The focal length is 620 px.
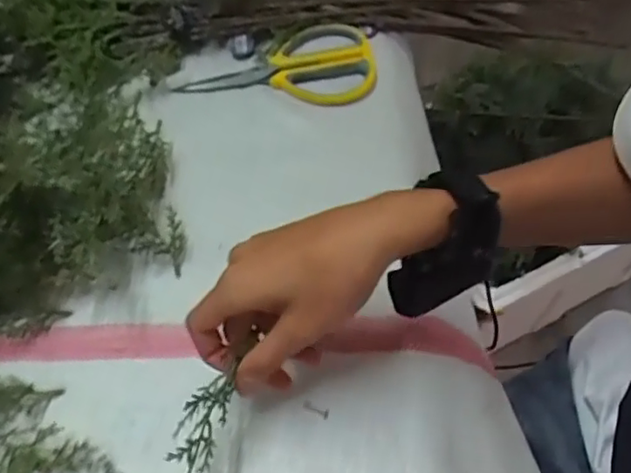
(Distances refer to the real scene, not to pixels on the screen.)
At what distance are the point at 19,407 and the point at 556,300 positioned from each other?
1.016 m

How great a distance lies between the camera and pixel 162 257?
50.0 centimetres

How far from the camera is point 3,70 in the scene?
597 mm

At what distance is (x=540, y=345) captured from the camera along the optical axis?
1.225m

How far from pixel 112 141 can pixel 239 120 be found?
14.1 centimetres

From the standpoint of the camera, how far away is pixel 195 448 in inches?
14.79

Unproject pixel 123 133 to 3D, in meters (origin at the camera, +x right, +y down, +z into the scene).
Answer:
(-0.156, -0.083, 0.510)

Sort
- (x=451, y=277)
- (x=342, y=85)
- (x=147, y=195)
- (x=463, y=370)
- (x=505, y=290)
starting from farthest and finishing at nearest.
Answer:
(x=505, y=290) → (x=342, y=85) → (x=147, y=195) → (x=463, y=370) → (x=451, y=277)

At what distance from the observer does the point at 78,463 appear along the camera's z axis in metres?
0.409

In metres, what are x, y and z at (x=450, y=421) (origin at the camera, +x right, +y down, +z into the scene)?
(0.096, 0.131, 0.433)

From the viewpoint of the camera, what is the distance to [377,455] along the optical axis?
1.350ft

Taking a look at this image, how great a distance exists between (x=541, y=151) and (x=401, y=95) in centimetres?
42.6

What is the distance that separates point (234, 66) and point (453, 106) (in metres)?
0.454

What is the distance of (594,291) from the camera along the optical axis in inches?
47.45

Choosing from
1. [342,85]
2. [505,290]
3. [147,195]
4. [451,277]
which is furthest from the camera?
[505,290]

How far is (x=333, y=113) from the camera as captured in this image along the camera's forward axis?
1.924 ft

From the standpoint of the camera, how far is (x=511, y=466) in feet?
1.461

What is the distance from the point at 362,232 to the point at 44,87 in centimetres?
38.8

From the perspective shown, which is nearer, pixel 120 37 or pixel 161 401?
pixel 161 401

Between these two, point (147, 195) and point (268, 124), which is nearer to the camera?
point (147, 195)

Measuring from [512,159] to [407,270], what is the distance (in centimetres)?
63.9

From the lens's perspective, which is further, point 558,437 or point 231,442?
point 558,437

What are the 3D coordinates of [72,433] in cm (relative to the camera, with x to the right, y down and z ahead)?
(-17.1, 13.9, 43.1)
